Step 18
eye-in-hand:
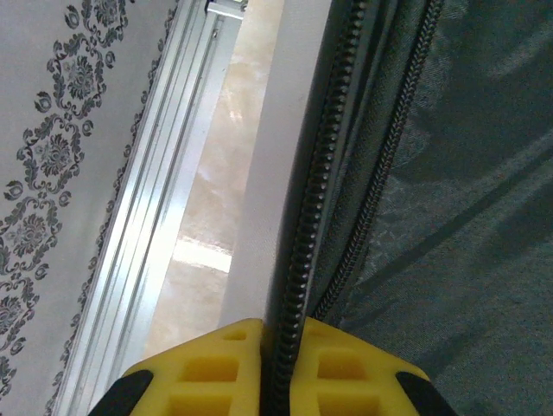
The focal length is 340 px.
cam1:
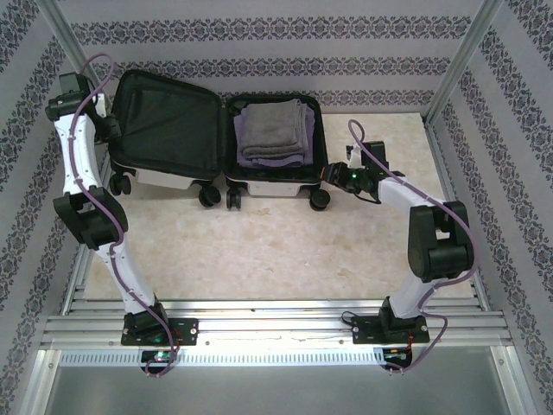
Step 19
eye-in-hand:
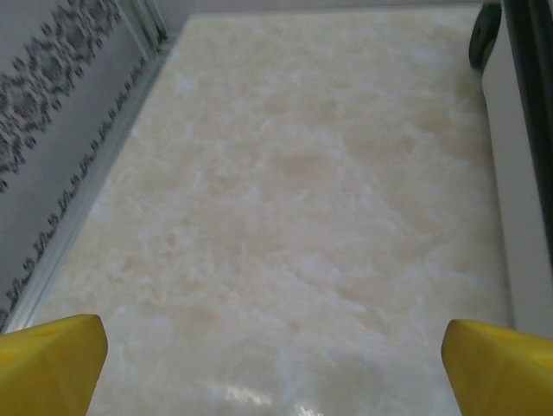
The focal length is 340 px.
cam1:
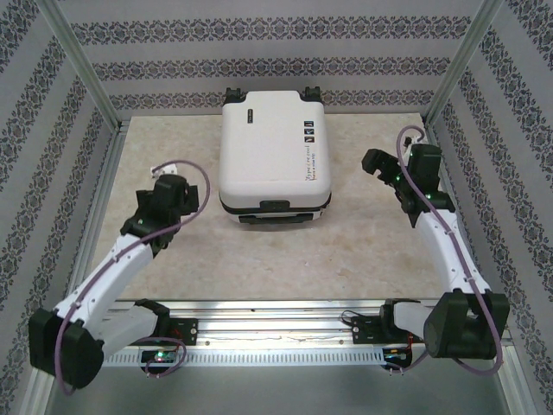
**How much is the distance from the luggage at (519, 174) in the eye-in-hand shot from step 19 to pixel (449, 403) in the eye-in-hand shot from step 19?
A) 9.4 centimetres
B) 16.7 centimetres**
B

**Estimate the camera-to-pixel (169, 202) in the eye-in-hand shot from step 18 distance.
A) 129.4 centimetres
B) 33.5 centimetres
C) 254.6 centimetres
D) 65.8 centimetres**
B

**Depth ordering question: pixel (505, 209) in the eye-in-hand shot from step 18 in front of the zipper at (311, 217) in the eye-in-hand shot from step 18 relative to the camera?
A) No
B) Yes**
A

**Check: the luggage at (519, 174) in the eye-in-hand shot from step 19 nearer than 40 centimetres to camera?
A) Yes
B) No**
A

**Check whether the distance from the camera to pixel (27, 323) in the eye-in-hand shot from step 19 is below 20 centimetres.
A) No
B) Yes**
A

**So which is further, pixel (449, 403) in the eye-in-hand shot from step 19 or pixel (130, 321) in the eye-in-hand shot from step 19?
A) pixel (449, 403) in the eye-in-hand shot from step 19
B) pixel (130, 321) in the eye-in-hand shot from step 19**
B

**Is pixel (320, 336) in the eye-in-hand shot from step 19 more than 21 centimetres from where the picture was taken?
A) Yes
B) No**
A

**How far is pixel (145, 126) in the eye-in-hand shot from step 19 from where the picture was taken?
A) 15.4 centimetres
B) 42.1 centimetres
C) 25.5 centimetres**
B

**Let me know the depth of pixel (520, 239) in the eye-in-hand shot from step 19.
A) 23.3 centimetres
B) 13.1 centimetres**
A

